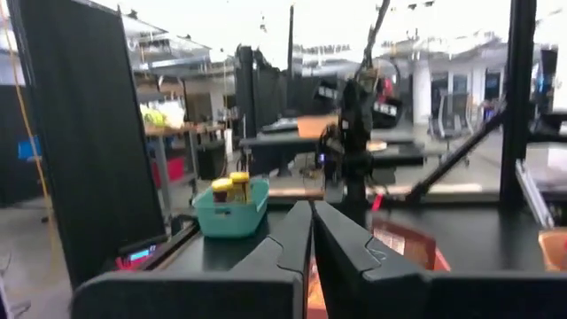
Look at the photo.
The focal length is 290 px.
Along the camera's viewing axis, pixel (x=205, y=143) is 4.76 m out.
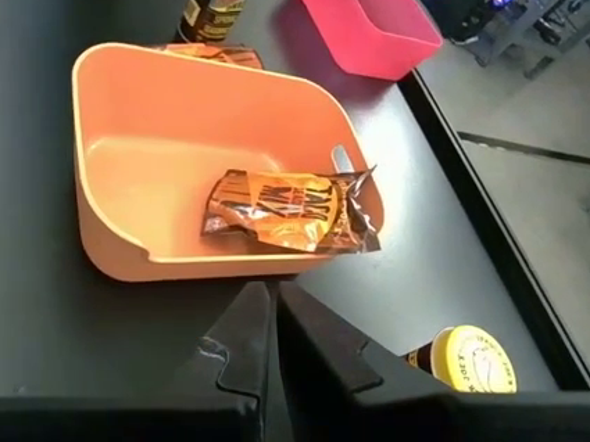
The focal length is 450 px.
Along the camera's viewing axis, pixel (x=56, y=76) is 0.34 m out.
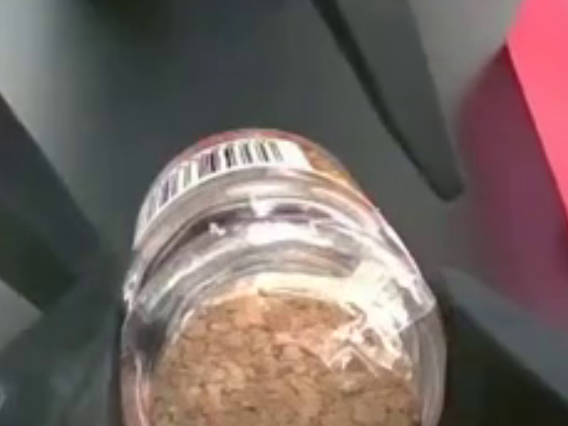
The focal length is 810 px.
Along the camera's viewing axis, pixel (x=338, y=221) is 0.10 m out.
